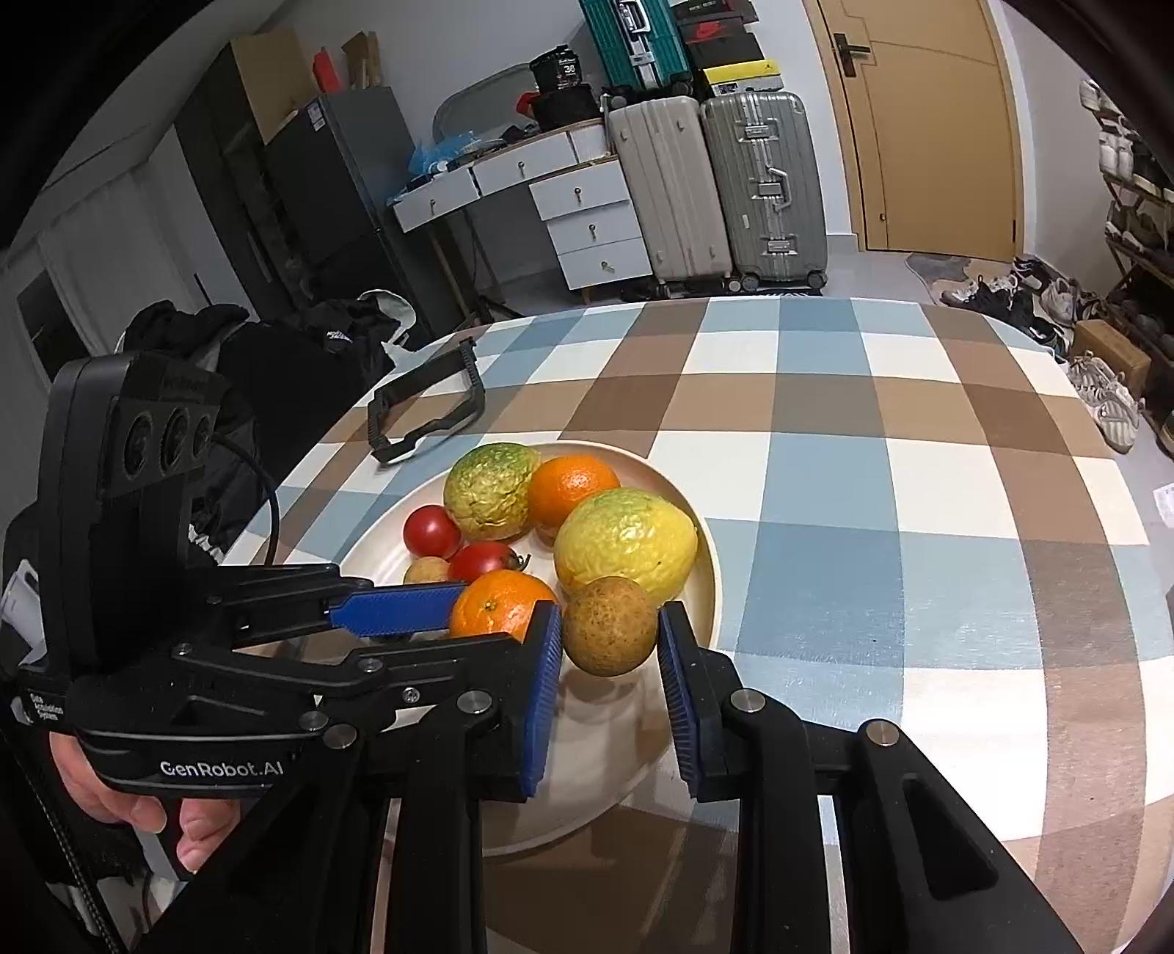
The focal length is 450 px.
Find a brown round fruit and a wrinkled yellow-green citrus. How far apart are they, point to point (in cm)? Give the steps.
Brown round fruit: pixel (609, 621), depth ≈ 11.5 cm
Wrinkled yellow-green citrus: pixel (625, 531), depth ≈ 15.9 cm
Offset in the image plane ≈ 2.2 cm
Depth offset = 15.9 - 11.5 = 4.4 cm
Total distance = √(offset in the image plane² + depth offset²) = √(2.2² + 4.4²) = 4.9 cm
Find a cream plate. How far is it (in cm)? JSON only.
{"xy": [609, 733], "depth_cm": 15.1}
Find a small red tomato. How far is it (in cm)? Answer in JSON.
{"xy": [483, 558], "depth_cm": 19.5}
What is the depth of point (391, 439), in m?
0.38
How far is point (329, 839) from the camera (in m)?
0.04
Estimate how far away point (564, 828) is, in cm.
10.7
